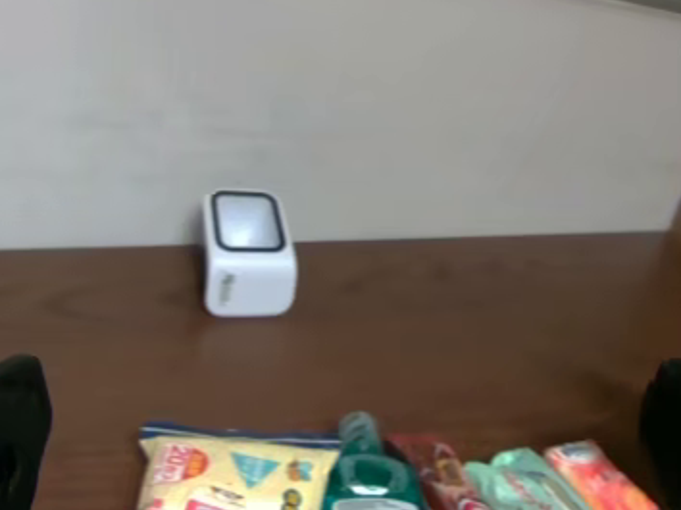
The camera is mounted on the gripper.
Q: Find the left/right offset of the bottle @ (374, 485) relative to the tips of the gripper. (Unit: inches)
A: right: 0.8 in
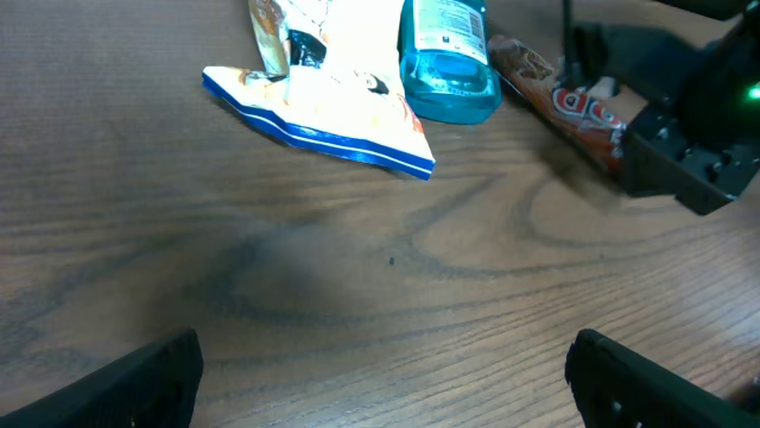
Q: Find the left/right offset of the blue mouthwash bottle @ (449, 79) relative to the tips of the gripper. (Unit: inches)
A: right: 1.8 in
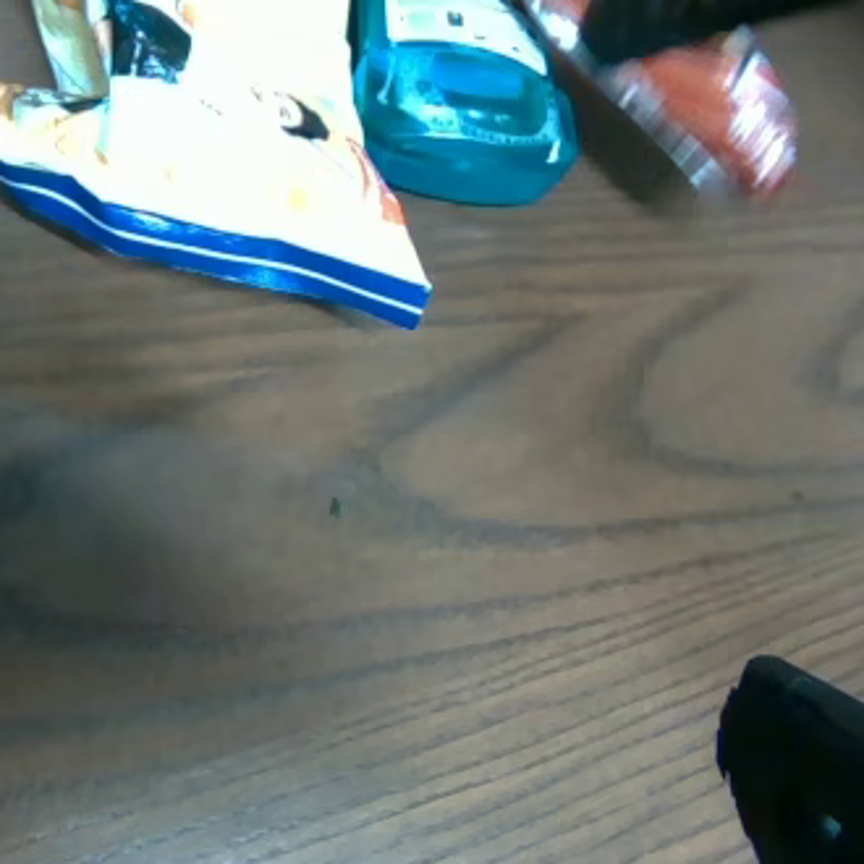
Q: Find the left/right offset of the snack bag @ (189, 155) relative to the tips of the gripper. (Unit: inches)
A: left: 1.3 in
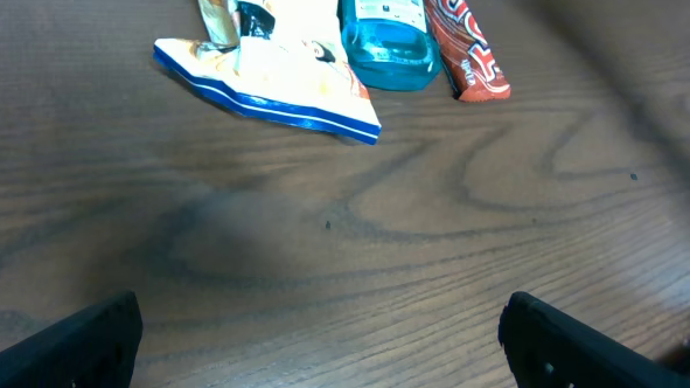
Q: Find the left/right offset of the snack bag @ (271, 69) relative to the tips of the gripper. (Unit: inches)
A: left: 1.1 in
